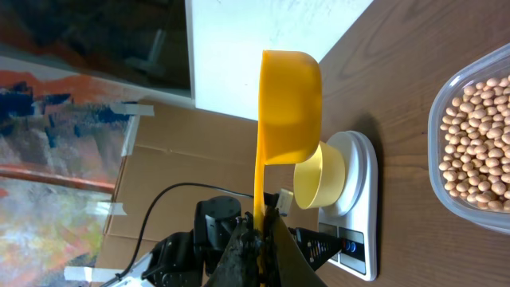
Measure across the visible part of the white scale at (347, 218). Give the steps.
True size ≈ 21.1 cm
Edge pixels: (348, 131), (348, 271)
Size in pixels = 271 − 131 = 140 px
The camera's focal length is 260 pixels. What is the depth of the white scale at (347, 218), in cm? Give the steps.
Distance = focal length × true size ÷ size in pixels = 260 × 21.1 ÷ 140 = 39.2 cm
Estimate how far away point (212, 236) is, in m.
0.38
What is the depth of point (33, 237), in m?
1.01
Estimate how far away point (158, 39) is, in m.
1.24
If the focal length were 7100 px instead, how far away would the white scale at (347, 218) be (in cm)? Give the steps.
Distance = focal length × true size ÷ size in pixels = 7100 × 21.1 ÷ 140 = 1070.1 cm
